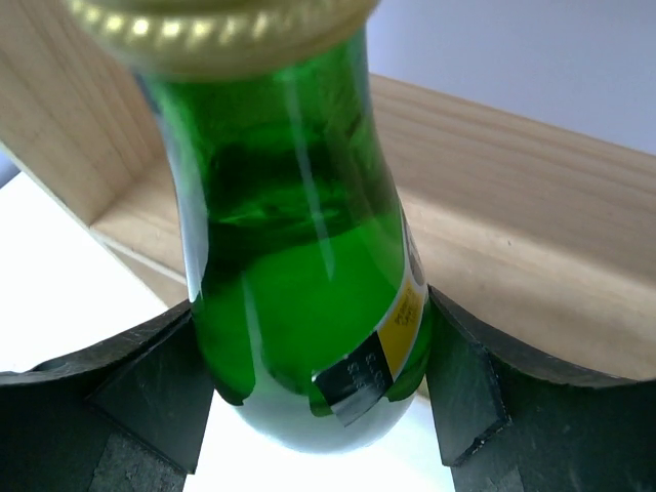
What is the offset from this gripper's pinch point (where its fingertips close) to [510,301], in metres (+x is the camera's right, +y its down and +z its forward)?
(0.091, 0.010, 0.048)

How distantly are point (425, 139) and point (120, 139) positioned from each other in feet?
0.60

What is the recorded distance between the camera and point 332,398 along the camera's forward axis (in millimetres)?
100

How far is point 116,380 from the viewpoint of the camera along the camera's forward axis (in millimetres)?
73

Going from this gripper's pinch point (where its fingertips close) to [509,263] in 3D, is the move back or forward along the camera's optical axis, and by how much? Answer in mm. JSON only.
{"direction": "forward", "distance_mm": 58}

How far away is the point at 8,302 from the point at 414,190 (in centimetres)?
47.0

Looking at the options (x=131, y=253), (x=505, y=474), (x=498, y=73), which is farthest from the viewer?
(x=498, y=73)

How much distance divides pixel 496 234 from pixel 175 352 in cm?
17.6

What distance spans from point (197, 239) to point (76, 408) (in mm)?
39

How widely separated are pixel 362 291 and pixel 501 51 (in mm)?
283

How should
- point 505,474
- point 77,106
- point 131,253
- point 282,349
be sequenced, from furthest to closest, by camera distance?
point 131,253, point 77,106, point 282,349, point 505,474

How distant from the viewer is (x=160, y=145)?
26.1 cm

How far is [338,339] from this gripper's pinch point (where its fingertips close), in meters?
0.06

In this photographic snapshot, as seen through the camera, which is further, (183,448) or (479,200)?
(479,200)

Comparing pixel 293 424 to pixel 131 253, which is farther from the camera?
pixel 131 253

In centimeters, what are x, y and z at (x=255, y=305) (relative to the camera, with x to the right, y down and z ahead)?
(-1.8, 1.4, 9.0)

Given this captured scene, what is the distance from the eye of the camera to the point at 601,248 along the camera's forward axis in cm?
21.0

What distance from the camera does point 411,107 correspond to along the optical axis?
272 millimetres

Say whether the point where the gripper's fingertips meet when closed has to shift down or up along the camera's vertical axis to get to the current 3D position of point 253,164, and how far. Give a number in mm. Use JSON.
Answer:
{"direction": "up", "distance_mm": 33}

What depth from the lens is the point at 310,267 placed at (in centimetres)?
8.7

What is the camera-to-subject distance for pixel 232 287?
90mm

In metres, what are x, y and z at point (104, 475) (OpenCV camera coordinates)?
(-0.042, 0.042, 0.073)

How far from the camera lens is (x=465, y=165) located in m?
0.24

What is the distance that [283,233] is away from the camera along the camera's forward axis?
3.28 inches

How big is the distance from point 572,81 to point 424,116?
0.12m

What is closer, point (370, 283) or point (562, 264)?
point (370, 283)

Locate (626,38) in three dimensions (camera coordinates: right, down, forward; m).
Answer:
(0.190, -0.134, 0.260)
